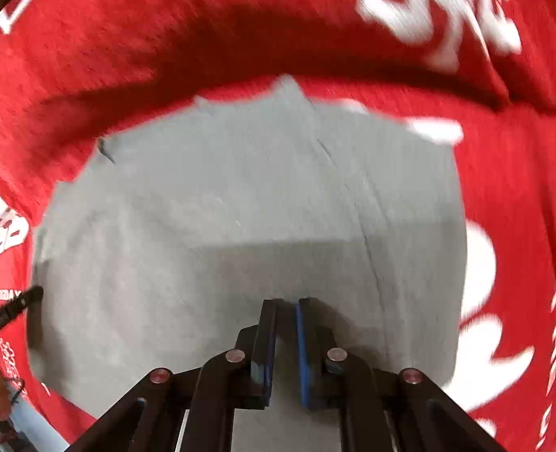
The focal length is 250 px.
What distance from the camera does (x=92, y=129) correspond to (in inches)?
7.76

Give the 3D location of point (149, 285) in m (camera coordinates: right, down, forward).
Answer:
(-0.090, 0.039, 0.152)

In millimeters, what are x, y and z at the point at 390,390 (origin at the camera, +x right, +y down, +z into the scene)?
(38, 55, 63)

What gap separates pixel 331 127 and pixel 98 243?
0.672 ft

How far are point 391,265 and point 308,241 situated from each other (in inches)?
1.93

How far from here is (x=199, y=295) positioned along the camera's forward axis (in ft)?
0.463

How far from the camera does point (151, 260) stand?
15.5cm

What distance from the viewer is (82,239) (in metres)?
0.174

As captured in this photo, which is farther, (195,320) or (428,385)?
(195,320)

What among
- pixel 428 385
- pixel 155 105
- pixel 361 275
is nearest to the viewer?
pixel 428 385

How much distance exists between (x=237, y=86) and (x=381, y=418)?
8.72 inches

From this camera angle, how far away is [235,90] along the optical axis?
7.02 inches

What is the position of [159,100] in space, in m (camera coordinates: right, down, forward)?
(-0.109, -0.117, 0.188)

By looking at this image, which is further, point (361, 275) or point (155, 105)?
point (155, 105)

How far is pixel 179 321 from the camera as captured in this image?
0.142 m

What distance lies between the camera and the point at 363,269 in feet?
0.422

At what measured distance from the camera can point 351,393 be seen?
58 millimetres

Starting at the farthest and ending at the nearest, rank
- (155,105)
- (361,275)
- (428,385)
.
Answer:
(155,105), (361,275), (428,385)

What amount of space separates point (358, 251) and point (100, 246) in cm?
19.8

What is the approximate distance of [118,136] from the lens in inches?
7.82

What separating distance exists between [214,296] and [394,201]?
12.0cm

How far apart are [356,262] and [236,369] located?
87 mm
